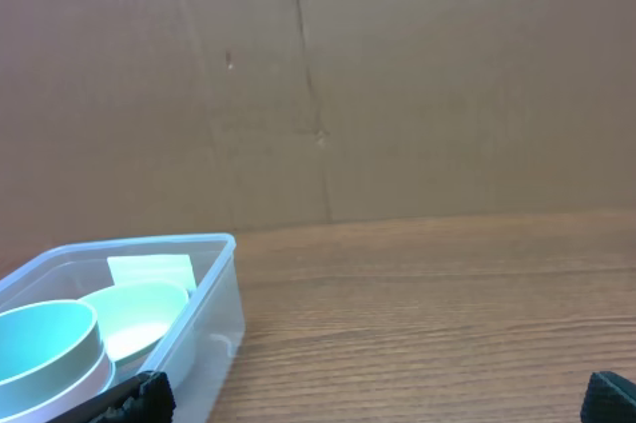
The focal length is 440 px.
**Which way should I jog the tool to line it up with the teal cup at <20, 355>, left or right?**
To line up with the teal cup at <20, 355>, the gripper must shift left.

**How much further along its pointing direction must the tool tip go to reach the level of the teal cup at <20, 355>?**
Ignoring sideways offset, the teal cup at <20, 355> is ahead of the fingertips along the gripper's pointing direction by 5.2 inches.

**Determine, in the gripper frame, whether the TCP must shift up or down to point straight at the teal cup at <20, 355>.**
For pointing at the teal cup at <20, 355>, the required vertical shift in the end effector's frame is down.

